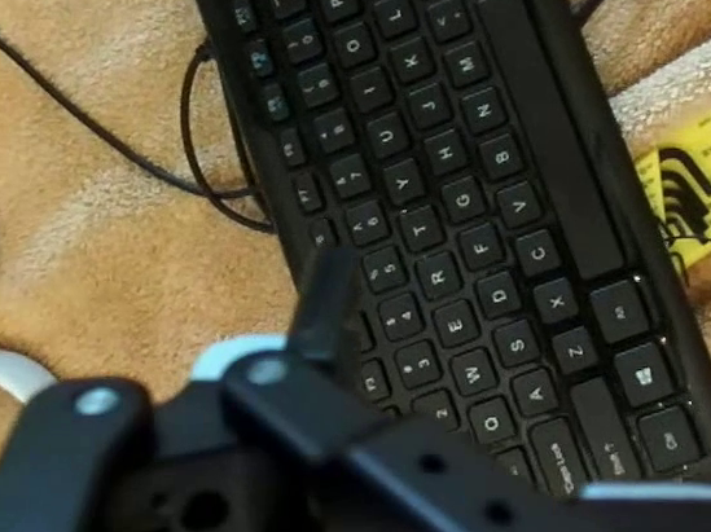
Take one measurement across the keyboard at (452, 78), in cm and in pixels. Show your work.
Physical size ≈ 13.6 cm
Edge pixels: (252, 159), (579, 28)
Apparent size = √((579 - 252)² + (159 - 28)²) = 352 px
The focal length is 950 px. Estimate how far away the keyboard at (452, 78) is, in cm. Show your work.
Distance from the camera = focal length · physical size / apparent size = 950 · 13.6 / 352 = 36.7 cm
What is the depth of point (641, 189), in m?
0.349
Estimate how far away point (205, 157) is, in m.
0.414
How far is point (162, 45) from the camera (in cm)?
41.7
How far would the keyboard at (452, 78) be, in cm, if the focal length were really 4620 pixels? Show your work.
Distance from the camera = focal length · physical size / apparent size = 4620 · 13.6 / 352 = 178.5 cm
